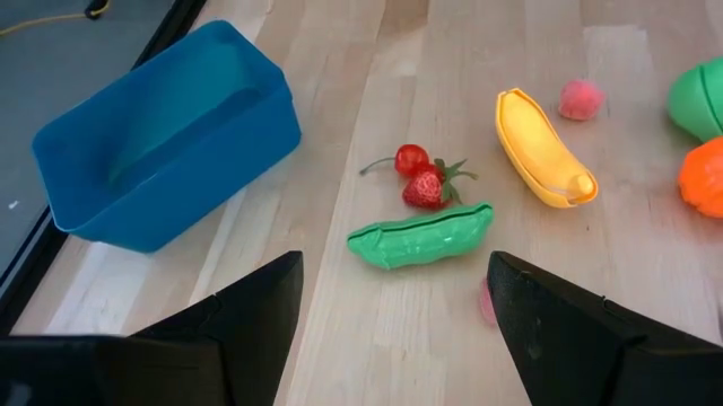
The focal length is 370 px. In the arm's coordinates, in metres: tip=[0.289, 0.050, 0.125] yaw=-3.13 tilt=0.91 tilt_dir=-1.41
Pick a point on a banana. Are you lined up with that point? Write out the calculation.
Banana: pixel (558, 178)
Where the gripper would land if lowered straight down: (422, 349)
Error right in the image ≈ 0.089 m
Error up in the image ≈ 0.088 m
Image right, in the arm's axes = (cos(yaw), sin(yaw)) = (cos(-3.13), sin(-3.13)) = (-1.000, -0.012)
Image up, in the arm's axes = (-sin(yaw), cos(yaw)) = (0.012, -1.000)
Move = error right × image right + error up × image up = 0.089 × (-1.000, -0.012) + 0.088 × (0.012, -1.000) = (-0.088, -0.089) m
New position = tip + move = (0.289, 0.050) + (-0.088, -0.089) = (0.201, -0.039) m
Length of the move = √((-0.088)² + (-0.089)²) = 0.125 m
Lined up (within 0.02 m)? 0.125 ≥ 0.02, so no
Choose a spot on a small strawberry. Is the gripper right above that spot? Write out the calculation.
Small strawberry: pixel (427, 193)
Where the gripper would land if lowered straight down: (422, 349)
Error right in the image ≈ 0.011 m
Error up in the image ≈ 0.095 m
Image right, in the arm's axes = (cos(yaw), sin(yaw)) = (cos(-3.13), sin(-3.13)) = (-1.000, -0.012)
Image up, in the arm's axes = (-sin(yaw), cos(yaw)) = (0.012, -1.000)
Move = error right × image right + error up × image up = 0.011 × (-1.000, -0.012) + 0.095 × (0.012, -1.000) = (-0.010, -0.095) m
New position = tip + move = (0.289, 0.050) + (-0.010, -0.095) = (0.279, -0.045) m
Length of the move = √((-0.010)² + (-0.095)²) = 0.096 m
Lined up (within 0.02 m)? 0.096 ≥ 0.02, so no
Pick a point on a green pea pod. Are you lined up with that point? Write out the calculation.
Green pea pod: pixel (412, 241)
Where the gripper would land if lowered straight down: (422, 349)
Error right in the image ≈ 0.000 m
Error up in the image ≈ 0.059 m
Image right, in the arm's axes = (cos(yaw), sin(yaw)) = (cos(-3.13), sin(-3.13)) = (-1.000, -0.012)
Image up, in the arm's axes = (-sin(yaw), cos(yaw)) = (0.012, -1.000)
Move = error right × image right + error up × image up = 0.000 × (-1.000, -0.012) + 0.059 × (0.012, -1.000) = (0.001, -0.059) m
New position = tip + move = (0.289, 0.050) + (0.001, -0.059) = (0.290, -0.009) m
Length of the move = √(0.001² + (-0.059)²) = 0.059 m
Lined up (within 0.02 m)? 0.059 ≥ 0.02, so no
